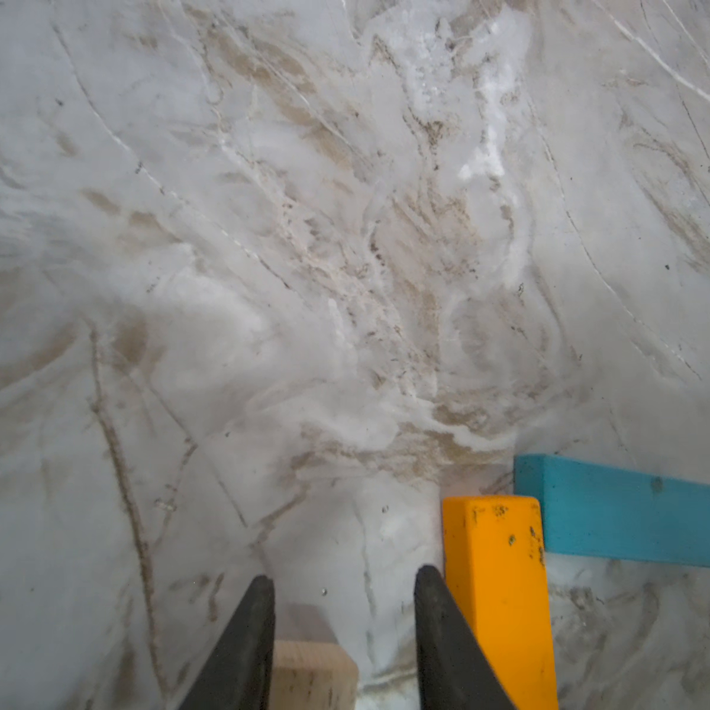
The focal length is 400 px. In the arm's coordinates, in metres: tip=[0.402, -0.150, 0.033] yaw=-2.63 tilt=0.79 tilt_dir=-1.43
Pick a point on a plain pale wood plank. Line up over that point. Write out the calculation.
Plain pale wood plank: pixel (310, 677)
Where the gripper would land: (305, 574)
Gap right in the image ≈ -0.001 m
Gap up in the image ≈ -0.021 m
Image right, in the arm's axes = (cos(yaw), sin(yaw)) = (cos(-2.63), sin(-2.63)) = (-0.872, -0.490)
Image up, in the arm's axes = (-sin(yaw), cos(yaw)) = (0.490, -0.872)
Move = gap right * image right + gap up * image up = -0.001 * (-0.872, -0.490) + (-0.021) * (0.490, -0.872) = (-0.009, 0.019) m
New position = tip + move = (0.402, -0.150) + (-0.009, 0.019) = (0.393, -0.131) m
Length of the move = sqrt((-0.009)^2 + 0.019^2) = 0.021 m
Lined up to begin with (within 0.02 m)? 0.021 >= 0.02, so no
